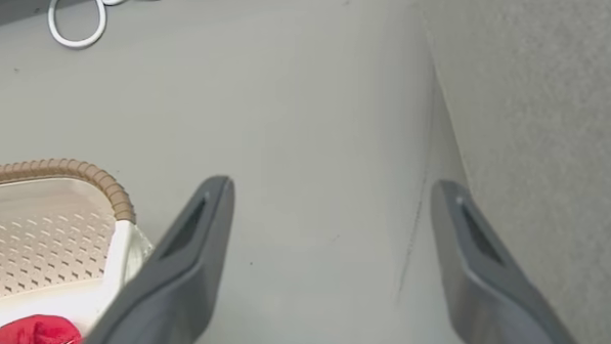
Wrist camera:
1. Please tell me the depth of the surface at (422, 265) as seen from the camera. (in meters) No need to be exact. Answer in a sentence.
Relative to the camera, the surface at (422, 265) sits at a depth of 0.40 meters.
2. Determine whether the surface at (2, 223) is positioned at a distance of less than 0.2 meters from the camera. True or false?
False.
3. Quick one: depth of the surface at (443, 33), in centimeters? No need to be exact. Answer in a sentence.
The camera is separated from the surface at (443, 33) by 29 centimeters.
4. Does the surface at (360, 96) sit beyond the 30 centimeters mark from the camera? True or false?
True.
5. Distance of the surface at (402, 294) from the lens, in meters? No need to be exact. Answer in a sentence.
In this image, the depth of the surface at (402, 294) is roughly 0.39 meters.
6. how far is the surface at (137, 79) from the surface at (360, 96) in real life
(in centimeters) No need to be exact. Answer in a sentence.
The 3D distance between the surface at (360, 96) and the surface at (137, 79) comes to 26 centimeters.
